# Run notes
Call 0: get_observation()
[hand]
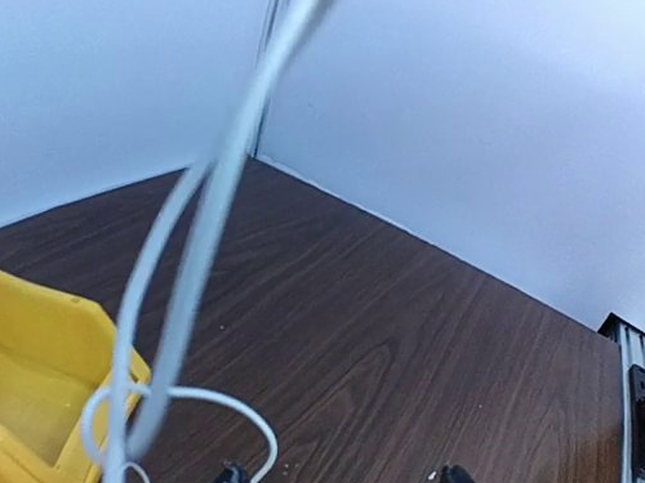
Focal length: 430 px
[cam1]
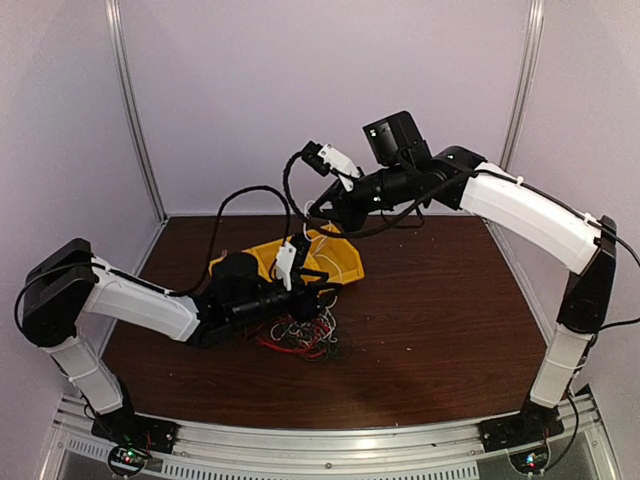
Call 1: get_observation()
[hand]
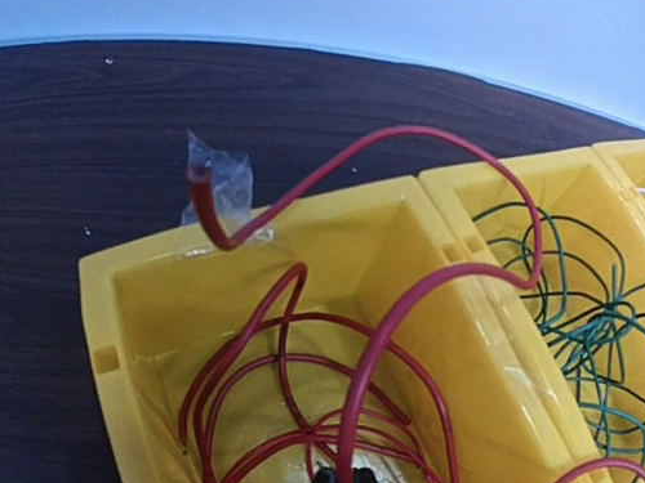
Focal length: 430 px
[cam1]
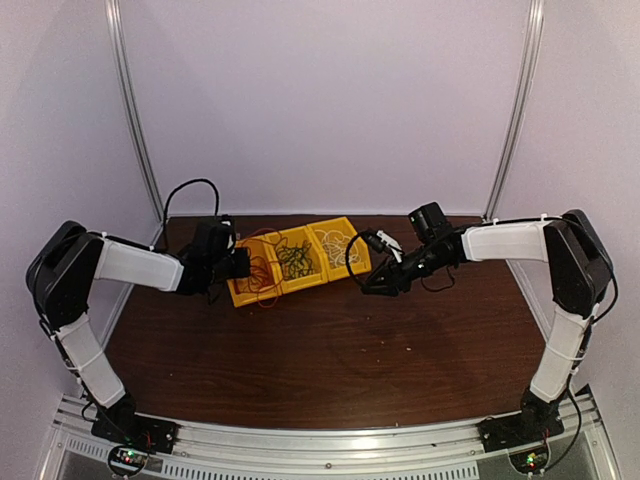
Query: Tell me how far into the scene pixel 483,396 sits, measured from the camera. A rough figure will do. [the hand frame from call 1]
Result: That's 13 centimetres.
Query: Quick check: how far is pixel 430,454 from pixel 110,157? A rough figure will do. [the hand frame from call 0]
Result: My estimate is 55 centimetres.
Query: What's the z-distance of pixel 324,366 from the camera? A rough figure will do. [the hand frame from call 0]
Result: About 37 centimetres from the camera.
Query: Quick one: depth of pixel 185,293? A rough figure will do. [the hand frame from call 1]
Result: Close to 14 centimetres.
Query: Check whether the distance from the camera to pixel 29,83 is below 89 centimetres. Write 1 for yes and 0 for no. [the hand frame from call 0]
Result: 1
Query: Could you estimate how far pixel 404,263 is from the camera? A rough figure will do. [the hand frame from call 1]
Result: About 16 centimetres.
